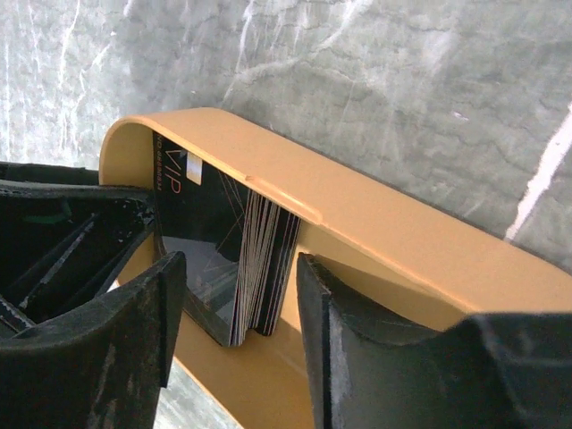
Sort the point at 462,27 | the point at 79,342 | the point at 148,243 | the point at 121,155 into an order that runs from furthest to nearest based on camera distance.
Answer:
the point at 148,243, the point at 121,155, the point at 462,27, the point at 79,342

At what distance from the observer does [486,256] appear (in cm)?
10.0

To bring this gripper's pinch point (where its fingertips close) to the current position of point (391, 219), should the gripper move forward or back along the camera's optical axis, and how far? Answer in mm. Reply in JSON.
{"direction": "back", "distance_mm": 43}

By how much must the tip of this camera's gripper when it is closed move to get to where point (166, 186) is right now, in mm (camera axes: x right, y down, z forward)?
(-32, -30, 8)

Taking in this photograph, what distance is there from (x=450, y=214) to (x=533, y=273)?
0.027 m

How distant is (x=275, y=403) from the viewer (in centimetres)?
15.6

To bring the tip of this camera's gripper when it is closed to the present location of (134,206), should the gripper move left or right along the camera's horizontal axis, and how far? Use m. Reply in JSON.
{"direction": "left", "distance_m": 0.049}

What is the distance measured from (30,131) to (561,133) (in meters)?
0.368

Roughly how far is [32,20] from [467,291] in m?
0.314

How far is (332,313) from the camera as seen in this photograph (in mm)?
88

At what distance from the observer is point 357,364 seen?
61 millimetres

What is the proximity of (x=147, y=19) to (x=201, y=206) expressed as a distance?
0.335 ft

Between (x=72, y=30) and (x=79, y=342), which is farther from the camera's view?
(x=72, y=30)

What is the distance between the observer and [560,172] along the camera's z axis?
100 mm

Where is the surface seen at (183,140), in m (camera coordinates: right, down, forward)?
(-0.032, -0.023, 0.119)

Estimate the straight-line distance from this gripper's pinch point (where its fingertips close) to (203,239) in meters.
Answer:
0.018

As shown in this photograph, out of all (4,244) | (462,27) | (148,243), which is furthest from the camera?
(148,243)

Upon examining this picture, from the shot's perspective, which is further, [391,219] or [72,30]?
[72,30]

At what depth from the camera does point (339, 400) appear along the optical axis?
0.075m

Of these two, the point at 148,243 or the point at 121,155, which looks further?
the point at 148,243

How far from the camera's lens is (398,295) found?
12.5 cm

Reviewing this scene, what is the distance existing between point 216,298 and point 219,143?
0.224ft

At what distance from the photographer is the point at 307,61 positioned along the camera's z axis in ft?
0.436

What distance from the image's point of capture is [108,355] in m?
0.071

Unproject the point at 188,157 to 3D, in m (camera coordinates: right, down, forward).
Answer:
(-0.036, -0.021, 0.141)

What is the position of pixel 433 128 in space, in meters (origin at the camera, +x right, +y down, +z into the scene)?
(0.042, -0.025, 0.115)

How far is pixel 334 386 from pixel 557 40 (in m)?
0.092
